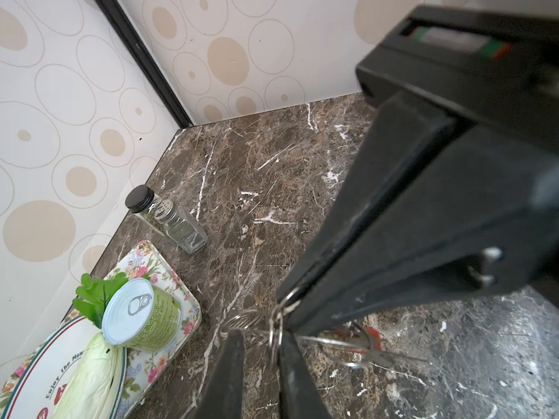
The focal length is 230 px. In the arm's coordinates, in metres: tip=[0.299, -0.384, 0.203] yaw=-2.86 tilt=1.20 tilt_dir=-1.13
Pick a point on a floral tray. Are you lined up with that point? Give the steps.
Floral tray: at (196, 311)
Spot straight below the gripper: (329, 390)
Error right in the picture ≈ -0.164 m
Error up in the picture ≈ 0.090 m
Picture right, in the arm's axes = (cos(yaw), sin(yaw)) = (cos(-2.86), sin(-2.86)) = (-0.961, -0.278)
Picture up, in the arm's axes = (-sin(yaw), cos(yaw)) = (0.278, -0.961)
Move = error right · picture right + error up · picture up = -0.164 · (-0.961, -0.278) + 0.090 · (0.278, -0.961) = (0.183, -0.041) m
Target = tip + move = (0.299, -0.384) + (0.183, -0.041) = (0.482, -0.425) m
Length of the move = √(0.183² + (-0.041)²) = 0.188 m
Lined up (within 0.02 m)? 0.188 ≥ 0.02, so no
